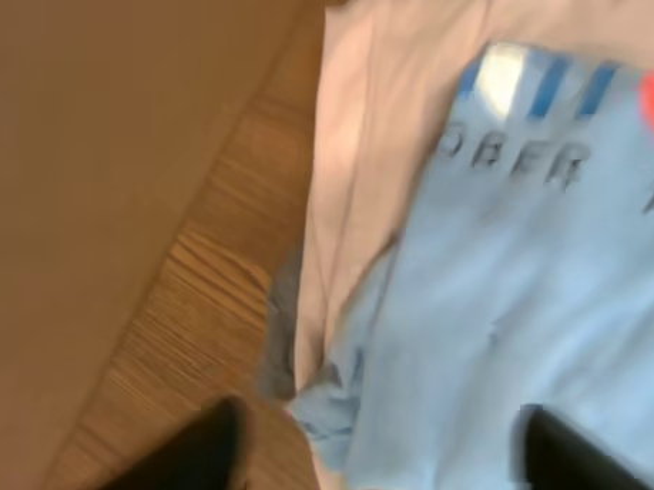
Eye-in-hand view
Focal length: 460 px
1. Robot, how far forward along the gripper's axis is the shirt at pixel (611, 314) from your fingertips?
approximately 89 mm
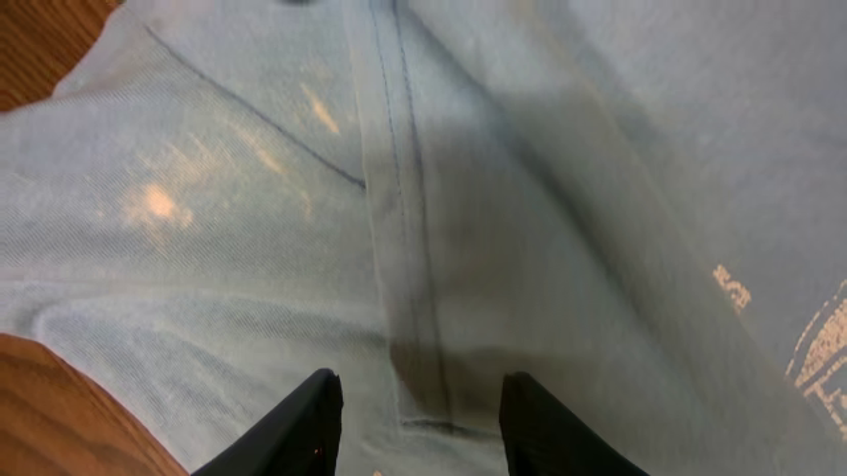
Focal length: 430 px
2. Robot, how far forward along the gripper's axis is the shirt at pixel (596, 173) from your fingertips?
approximately 38 mm
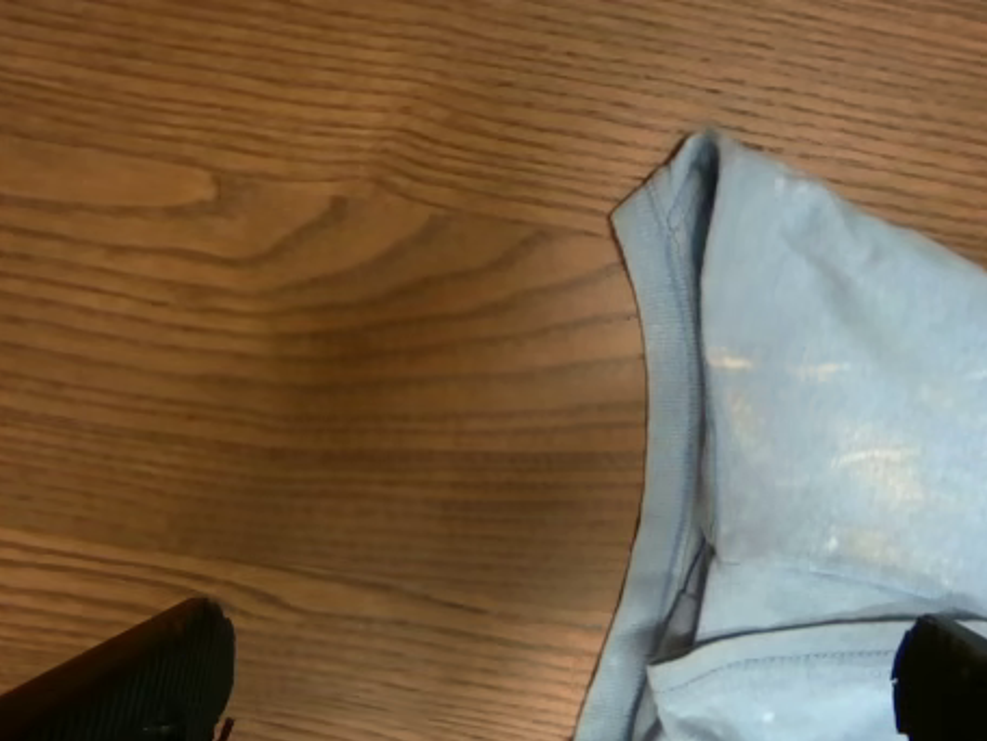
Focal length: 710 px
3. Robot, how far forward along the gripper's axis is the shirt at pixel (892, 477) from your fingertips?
approximately 113 mm
